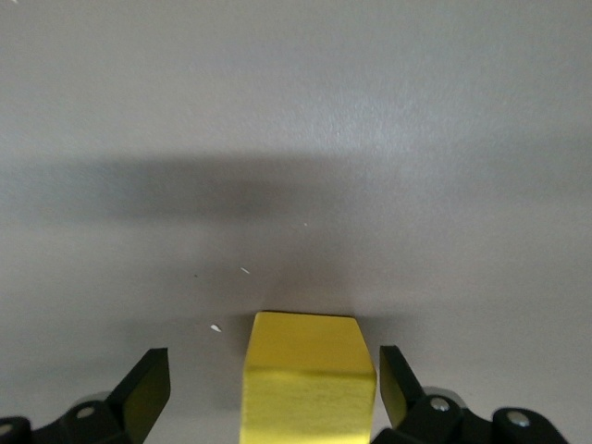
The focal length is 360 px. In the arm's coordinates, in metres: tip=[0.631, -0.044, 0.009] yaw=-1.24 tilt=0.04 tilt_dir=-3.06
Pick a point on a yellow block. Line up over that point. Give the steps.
Yellow block: at (310, 379)
Where the gripper would land: (274, 353)
Offset right in the picture ~ 0.015 m
Offset up in the picture ~ 0.007 m, ignoring height (the point only appears below the landing spot because of the viewpoint)
Picture right, in the arm's axes = (cos(yaw), sin(yaw)) = (cos(-1.24), sin(-1.24)) = (0.325, -0.946)
Picture up, in the arm's axes = (-sin(yaw), cos(yaw)) = (0.946, 0.325)
Move = offset right * picture right + offset up * picture up = 0.015 * (0.325, -0.946) + 0.007 * (0.946, 0.325) = (0.011, -0.012) m
Target = tip + move = (0.631, -0.044) + (0.011, -0.012) = (0.642, -0.056) m
Length of the move = sqrt(0.011**2 + (-0.012)**2) = 0.016 m
Lined up before the move (within 0.02 m)? 0.016 < 0.02, so yes
